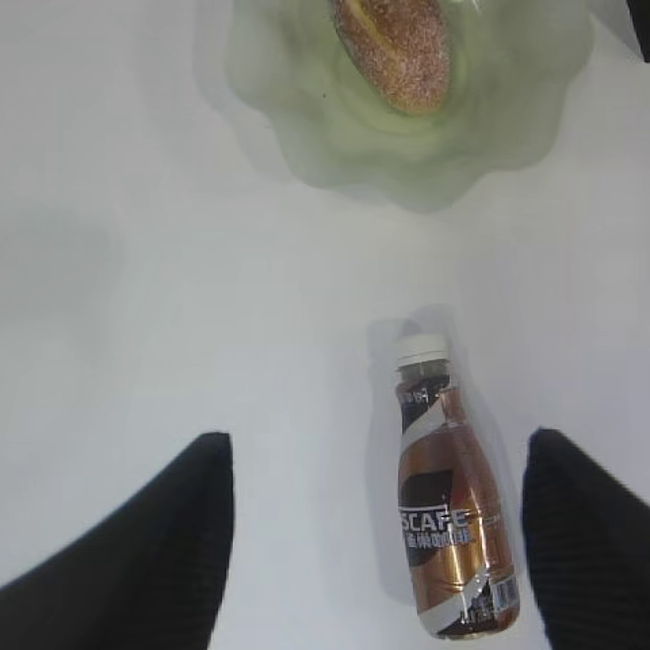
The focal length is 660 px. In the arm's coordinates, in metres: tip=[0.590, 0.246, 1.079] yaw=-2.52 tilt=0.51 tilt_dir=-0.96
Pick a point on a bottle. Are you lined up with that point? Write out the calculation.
Bottle: at (454, 527)
Going straight down, the gripper lands at: (367, 422)
Gap right in the picture: about 0.047 m
Gap up in the picture: about -0.052 m
Picture right, in the arm's axes = (cos(yaw), sin(yaw)) = (cos(-2.52), sin(-2.52)) = (-0.813, -0.582)
Picture up, in the arm's axes = (-sin(yaw), cos(yaw)) = (0.582, -0.813)
Move = gap right * picture right + gap up * picture up = 0.047 * (-0.813, -0.582) + (-0.052) * (0.582, -0.813) = (-0.068, 0.015) m
Target = tip + move = (0.590, 0.246) + (-0.068, 0.015) = (0.522, 0.261) m
Length of the move = sqrt((-0.068)^2 + 0.015^2) = 0.070 m
Lined up (within 0.02 m)? 0.070 >= 0.02, so no
